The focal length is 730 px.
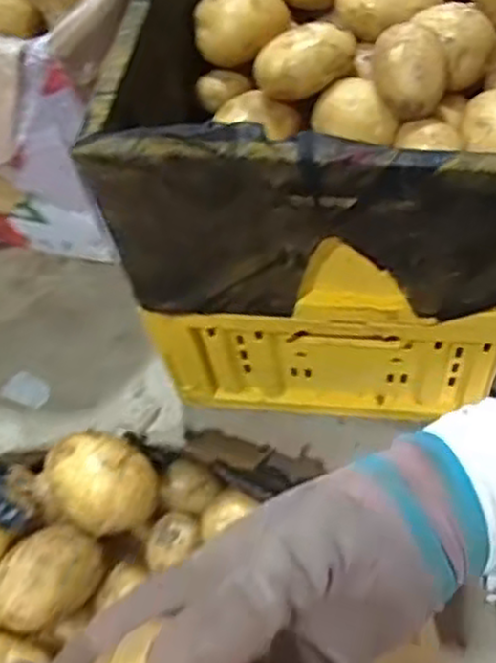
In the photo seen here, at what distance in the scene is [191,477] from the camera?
0.735 meters

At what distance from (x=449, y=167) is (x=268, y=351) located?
34.7 centimetres

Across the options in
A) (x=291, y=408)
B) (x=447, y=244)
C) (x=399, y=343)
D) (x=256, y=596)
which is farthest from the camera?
(x=291, y=408)

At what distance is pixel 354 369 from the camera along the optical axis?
79.8 centimetres

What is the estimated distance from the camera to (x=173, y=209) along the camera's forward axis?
22.70 inches

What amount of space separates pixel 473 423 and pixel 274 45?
435mm

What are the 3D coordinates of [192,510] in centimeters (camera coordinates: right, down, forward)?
(-4.8, 16.2, 73.2)

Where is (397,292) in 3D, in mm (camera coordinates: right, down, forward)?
(132, -34, 641)

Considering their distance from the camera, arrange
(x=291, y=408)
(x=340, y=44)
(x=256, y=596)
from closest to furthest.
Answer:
(x=256, y=596) < (x=340, y=44) < (x=291, y=408)

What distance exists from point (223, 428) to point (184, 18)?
1.513ft

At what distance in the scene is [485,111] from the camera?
0.599 m

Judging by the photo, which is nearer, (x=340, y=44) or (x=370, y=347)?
(x=340, y=44)

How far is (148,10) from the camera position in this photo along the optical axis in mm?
592

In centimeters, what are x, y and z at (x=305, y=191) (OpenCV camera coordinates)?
(4.3, -10.4, 54.0)

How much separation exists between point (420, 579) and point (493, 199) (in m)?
0.300

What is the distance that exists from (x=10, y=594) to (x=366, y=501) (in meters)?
0.450

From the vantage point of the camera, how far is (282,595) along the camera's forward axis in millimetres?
262

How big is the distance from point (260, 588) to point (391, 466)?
3.01 inches

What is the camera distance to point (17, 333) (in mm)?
965

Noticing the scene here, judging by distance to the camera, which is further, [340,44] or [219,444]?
[219,444]

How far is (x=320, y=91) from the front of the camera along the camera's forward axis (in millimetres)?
648

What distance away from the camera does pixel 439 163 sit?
1.589ft

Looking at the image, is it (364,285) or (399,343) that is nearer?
(364,285)
